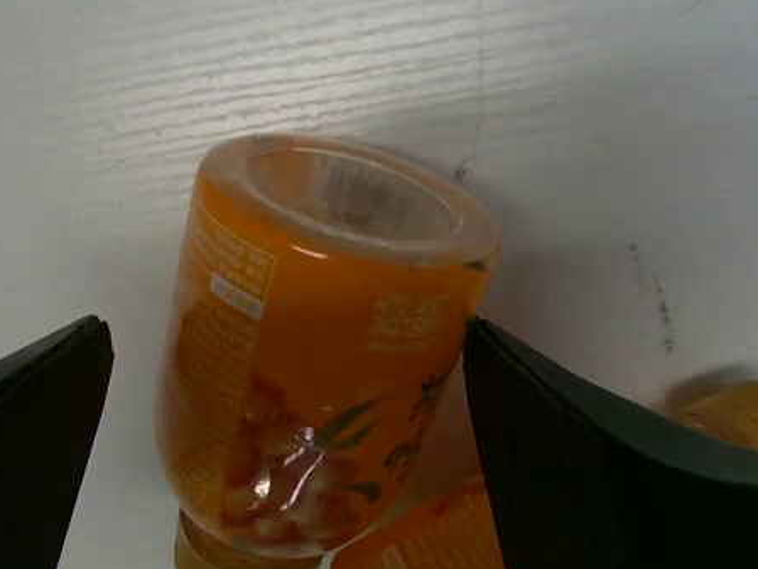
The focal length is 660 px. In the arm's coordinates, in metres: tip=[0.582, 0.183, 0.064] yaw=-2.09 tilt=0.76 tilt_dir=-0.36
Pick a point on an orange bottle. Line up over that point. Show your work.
Orange bottle: at (335, 267)
Going straight down, the gripper lands at: (286, 335)
Offset right in the picture ≈ 0.015 m
Offset up in the picture ≈ 0.021 m
Picture right, in the arm's axes = (cos(yaw), sin(yaw)) = (cos(-2.09), sin(-2.09)) = (-0.496, -0.868)
Picture up, in the arm's axes = (-sin(yaw), cos(yaw)) = (0.868, -0.496)
Move = offset right × picture right + offset up × picture up = 0.015 × (-0.496, -0.868) + 0.021 × (0.868, -0.496) = (0.011, -0.023) m
New position = tip + move = (0.582, 0.183) + (0.011, -0.023) = (0.593, 0.160) m
Length of the move = √(0.011² + (-0.023)²) = 0.025 m
Lined up before moving (within 0.02 m)? 0.025 ≥ 0.02, so no
